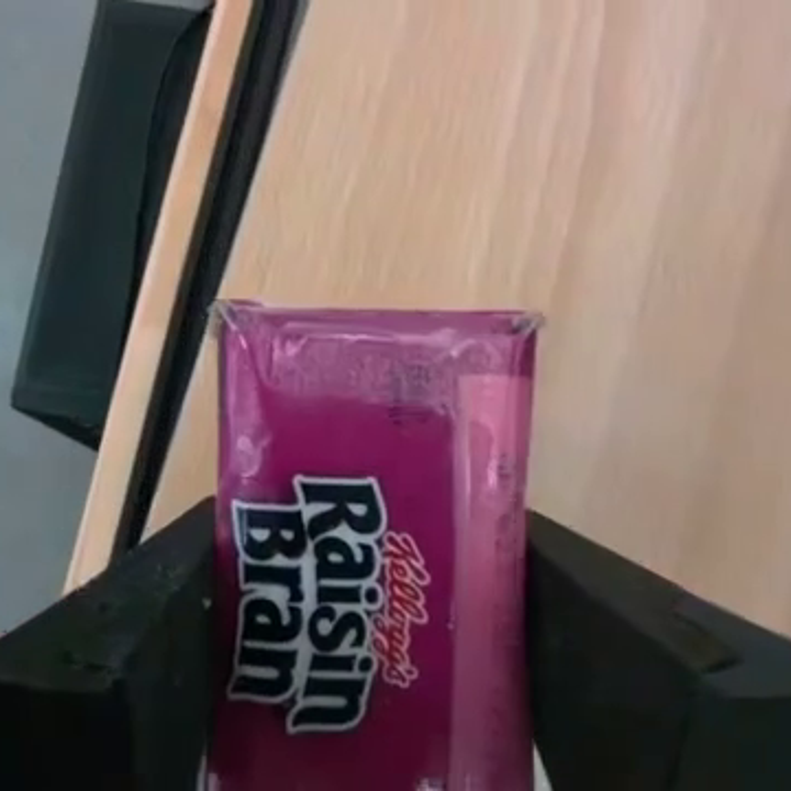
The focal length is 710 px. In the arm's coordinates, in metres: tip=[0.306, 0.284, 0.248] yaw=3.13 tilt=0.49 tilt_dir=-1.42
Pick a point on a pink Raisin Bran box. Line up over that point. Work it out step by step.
Pink Raisin Bran box: at (379, 539)
Where the gripper would land: (359, 526)
Gap right in the image: about 0.002 m
Gap up in the image: about 0.000 m
Image right, in the arm's axes = (cos(yaw), sin(yaw)) = (cos(3.13), sin(3.13)) = (-1.000, 0.012)
Image up, in the arm's axes = (-sin(yaw), cos(yaw)) = (-0.012, -1.000)
Move = gap right * image right + gap up * image up = 0.002 * (-1.000, 0.012) + 0.000 * (-0.012, -1.000) = (-0.002, 0.000) m
Goal = tip + move = (0.306, 0.284) + (-0.002, 0.000) = (0.304, 0.284) m
Length of the move = sqrt((-0.002)^2 + 0.000^2) = 0.002 m
Lined up before the move (within 0.02 m)? 0.002 < 0.02, so yes
